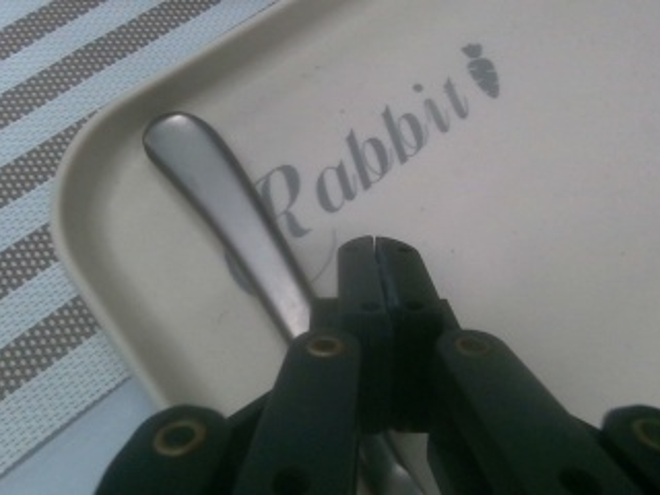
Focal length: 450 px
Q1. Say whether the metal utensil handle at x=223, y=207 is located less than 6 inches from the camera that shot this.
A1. Yes

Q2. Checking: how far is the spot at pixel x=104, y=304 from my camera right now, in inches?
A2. Roughly 4.0 inches from the viewpoint.

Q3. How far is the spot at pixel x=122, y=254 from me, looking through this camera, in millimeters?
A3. Approximately 115 millimeters.

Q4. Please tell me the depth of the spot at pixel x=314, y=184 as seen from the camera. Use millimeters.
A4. Roughly 124 millimeters.

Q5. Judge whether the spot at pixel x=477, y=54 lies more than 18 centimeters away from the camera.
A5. No

